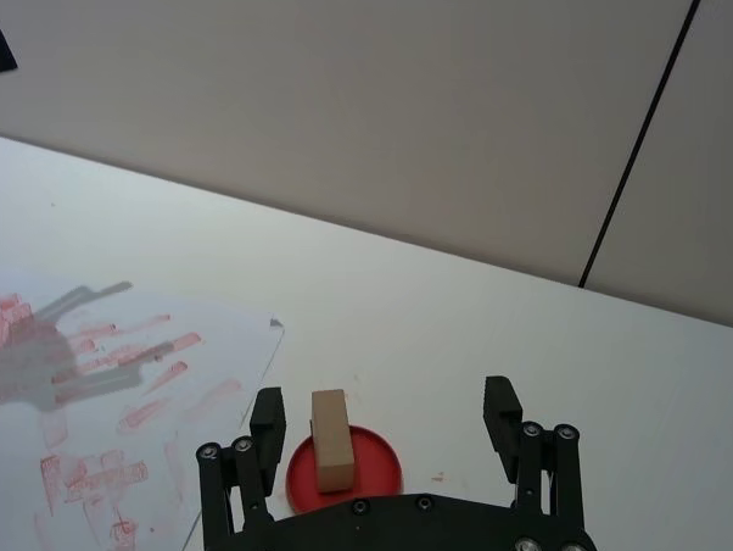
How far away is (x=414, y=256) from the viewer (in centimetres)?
44.2

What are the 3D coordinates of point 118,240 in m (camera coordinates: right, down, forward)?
(-0.230, -0.032, 0.445)

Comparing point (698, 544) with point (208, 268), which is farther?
point (208, 268)

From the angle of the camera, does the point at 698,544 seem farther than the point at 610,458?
No

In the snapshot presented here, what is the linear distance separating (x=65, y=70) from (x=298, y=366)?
421 millimetres

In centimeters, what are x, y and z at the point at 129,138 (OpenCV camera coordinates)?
(-26.1, -15.1, 52.7)

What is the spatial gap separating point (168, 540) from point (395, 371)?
17.2 cm

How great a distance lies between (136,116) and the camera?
1.652ft

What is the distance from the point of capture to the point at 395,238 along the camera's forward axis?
1.540ft

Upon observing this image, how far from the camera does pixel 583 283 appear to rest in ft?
1.370

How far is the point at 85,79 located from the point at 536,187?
0.466 metres

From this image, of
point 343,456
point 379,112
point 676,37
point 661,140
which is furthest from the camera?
point 379,112

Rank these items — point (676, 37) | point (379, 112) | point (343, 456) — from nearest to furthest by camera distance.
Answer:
point (343, 456)
point (676, 37)
point (379, 112)

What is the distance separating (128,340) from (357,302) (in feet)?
0.575

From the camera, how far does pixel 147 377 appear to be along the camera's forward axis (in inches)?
12.91

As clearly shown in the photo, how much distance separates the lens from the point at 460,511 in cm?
10.7

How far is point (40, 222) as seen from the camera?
46.2 cm

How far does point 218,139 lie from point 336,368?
0.275 metres

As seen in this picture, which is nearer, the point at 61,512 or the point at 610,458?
the point at 61,512

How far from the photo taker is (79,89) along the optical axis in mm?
512

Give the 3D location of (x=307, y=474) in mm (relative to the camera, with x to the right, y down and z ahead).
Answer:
(-33, 112, 270)

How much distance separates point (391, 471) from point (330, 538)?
0.620 ft

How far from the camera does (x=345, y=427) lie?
255 mm
